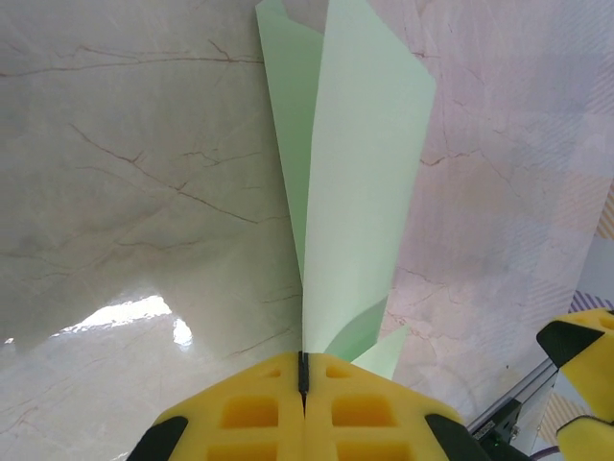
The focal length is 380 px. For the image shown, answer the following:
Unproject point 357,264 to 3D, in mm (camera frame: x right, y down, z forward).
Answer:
(24, 14, 162)

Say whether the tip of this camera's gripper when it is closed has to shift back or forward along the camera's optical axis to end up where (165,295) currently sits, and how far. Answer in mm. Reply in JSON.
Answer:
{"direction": "forward", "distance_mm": 20}

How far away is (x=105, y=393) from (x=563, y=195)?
16.05 inches

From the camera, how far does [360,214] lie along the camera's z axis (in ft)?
0.499

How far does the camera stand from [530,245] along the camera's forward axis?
0.334 meters

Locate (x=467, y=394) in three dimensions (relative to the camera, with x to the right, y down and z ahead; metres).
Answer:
(0.148, 0.144, 0.332)

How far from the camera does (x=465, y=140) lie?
0.680 feet

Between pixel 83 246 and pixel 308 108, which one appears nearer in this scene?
pixel 83 246

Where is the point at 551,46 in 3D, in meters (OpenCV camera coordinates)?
(0.166, -0.123, 0.248)

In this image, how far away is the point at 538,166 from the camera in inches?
11.60

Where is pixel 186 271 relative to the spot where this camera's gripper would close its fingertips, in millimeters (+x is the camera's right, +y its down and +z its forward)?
(-36, -23, 23)

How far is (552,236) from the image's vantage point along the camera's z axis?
37.3 centimetres

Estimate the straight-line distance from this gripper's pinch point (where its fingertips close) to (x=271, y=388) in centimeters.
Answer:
2.3

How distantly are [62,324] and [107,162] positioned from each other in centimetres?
4.3

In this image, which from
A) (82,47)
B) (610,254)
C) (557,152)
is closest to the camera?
(82,47)

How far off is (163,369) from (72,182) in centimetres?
6.4

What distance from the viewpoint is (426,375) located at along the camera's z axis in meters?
0.260

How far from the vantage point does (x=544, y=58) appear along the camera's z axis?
246 mm

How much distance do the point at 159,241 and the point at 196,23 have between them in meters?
0.060

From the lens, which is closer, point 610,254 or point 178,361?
point 178,361

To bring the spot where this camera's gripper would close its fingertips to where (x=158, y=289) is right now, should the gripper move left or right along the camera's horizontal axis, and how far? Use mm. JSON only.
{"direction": "left", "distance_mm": 43}

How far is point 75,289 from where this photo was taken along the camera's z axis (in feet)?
0.315

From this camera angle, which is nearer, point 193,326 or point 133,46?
point 133,46

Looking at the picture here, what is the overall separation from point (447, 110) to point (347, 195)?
0.086 metres

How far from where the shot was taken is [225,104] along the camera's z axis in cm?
10.9

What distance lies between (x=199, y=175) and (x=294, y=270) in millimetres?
55

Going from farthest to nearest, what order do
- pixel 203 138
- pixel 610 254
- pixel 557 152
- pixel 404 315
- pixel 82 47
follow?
pixel 610 254 > pixel 557 152 > pixel 404 315 > pixel 203 138 > pixel 82 47
